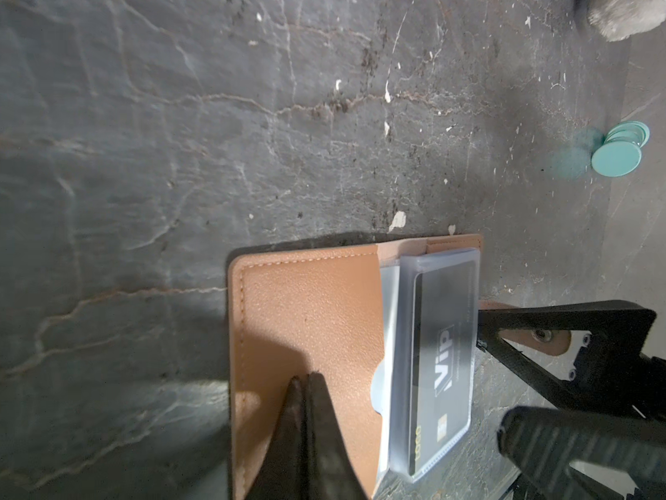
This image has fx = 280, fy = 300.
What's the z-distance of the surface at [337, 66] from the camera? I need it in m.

0.099 metres

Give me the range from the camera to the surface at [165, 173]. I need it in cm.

6.6 centimetres

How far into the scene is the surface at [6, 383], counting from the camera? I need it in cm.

5.2 centimetres

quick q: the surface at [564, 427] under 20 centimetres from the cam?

Yes

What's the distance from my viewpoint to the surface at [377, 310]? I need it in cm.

11.6 centimetres

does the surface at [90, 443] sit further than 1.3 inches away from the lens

Yes

